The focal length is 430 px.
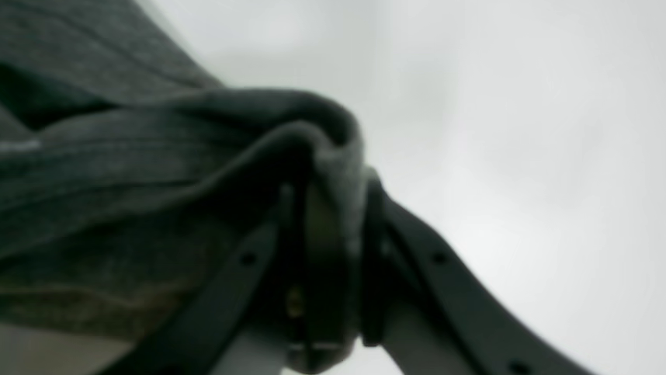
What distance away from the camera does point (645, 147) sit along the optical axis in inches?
6.50

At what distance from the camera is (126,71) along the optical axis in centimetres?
12.9

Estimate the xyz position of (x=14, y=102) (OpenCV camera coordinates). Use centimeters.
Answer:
(-8.8, -2.3, 12.2)

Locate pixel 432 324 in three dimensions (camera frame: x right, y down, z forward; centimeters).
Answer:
(1.7, 2.3, 7.1)

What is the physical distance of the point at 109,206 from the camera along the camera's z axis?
0.119 meters

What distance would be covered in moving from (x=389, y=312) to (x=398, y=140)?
7.6cm

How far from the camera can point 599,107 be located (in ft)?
0.523

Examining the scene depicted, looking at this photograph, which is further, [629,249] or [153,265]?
[629,249]

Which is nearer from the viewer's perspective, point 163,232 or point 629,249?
point 163,232

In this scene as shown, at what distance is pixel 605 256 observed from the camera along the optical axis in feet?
0.547

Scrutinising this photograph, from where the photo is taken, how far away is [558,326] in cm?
16.5

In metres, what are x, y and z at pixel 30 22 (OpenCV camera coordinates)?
(-0.084, -0.046, 0.123)

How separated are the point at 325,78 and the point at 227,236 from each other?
0.066 meters

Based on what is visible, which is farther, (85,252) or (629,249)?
(629,249)

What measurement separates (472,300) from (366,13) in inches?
4.50

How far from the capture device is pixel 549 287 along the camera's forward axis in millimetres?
163

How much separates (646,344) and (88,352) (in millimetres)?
217

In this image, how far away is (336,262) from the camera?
3.51 inches

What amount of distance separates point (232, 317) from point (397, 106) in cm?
10.6

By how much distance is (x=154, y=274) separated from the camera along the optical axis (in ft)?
0.394

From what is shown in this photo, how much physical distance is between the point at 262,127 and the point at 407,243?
5.9 centimetres
